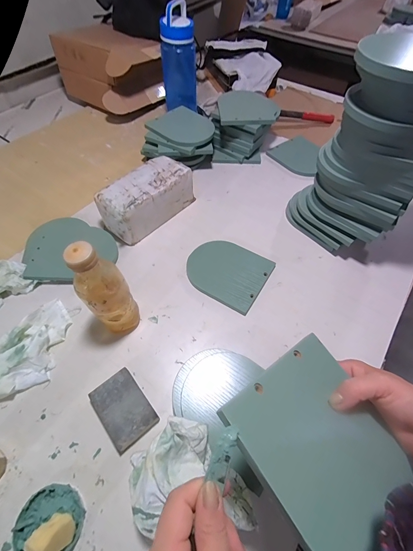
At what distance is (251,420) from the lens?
0.22 m

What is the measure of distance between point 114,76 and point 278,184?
58.8cm

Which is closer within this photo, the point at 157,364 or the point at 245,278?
the point at 157,364

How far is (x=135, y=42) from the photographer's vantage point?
2.868 ft

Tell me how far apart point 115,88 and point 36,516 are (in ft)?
3.55

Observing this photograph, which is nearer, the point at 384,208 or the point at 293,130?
the point at 384,208

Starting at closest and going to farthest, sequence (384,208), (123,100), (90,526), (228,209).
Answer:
(90,526), (384,208), (228,209), (123,100)

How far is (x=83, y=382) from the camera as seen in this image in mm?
446

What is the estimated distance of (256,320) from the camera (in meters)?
0.52

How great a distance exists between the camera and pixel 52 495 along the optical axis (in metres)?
0.35

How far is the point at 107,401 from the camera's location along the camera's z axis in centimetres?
41.1

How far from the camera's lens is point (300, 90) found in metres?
1.15

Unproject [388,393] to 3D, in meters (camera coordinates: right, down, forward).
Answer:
(0.166, 0.108, 0.237)

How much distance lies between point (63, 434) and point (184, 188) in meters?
0.54

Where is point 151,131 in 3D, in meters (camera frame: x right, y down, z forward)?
(-0.150, -0.393, 0.740)

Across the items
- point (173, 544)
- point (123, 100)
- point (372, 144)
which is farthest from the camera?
point (123, 100)

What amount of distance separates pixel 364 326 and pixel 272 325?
179mm

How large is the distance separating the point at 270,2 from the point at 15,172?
204.1cm

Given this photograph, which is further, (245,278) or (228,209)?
(228,209)

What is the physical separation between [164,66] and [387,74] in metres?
0.71

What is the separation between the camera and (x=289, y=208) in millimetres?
666

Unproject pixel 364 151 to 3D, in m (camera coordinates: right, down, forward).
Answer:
(0.252, -0.197, 0.427)

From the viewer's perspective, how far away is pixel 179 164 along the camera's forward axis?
636mm
